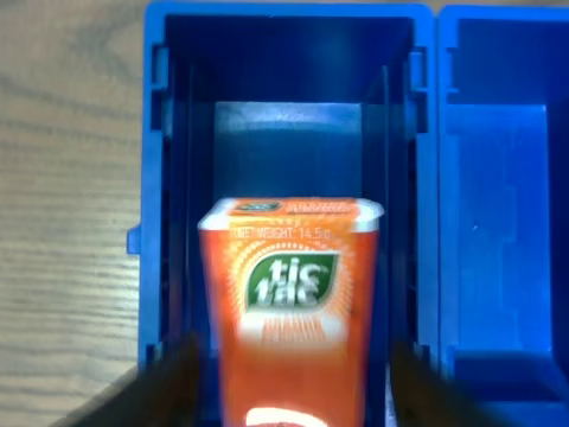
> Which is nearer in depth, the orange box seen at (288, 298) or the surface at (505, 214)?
The orange box seen at (288, 298).
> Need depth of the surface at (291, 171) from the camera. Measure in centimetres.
20.2cm.
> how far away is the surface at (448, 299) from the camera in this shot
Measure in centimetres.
12.0cm.
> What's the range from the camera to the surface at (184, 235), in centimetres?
14.6cm.
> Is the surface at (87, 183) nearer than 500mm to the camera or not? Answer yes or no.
Yes.
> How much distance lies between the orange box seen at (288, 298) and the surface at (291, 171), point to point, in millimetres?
117mm.
